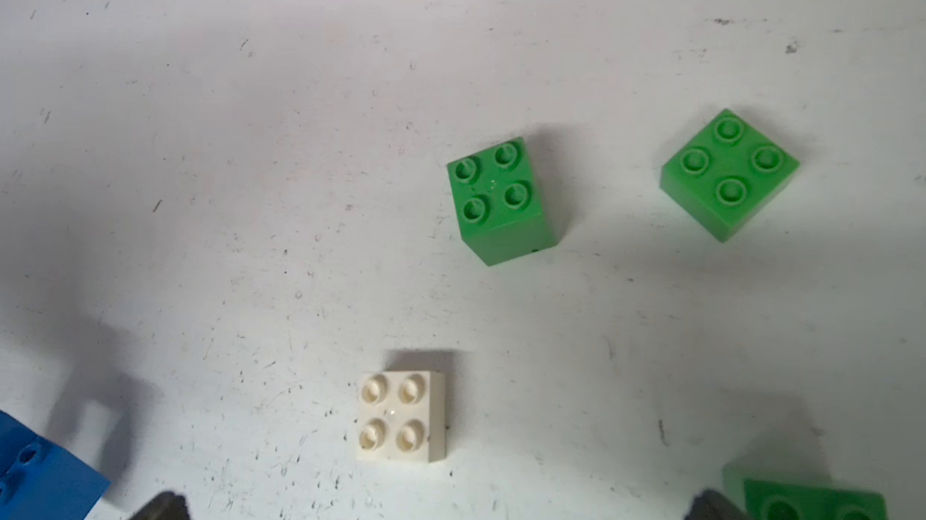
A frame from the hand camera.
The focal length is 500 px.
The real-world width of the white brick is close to 3.4 centimeters.
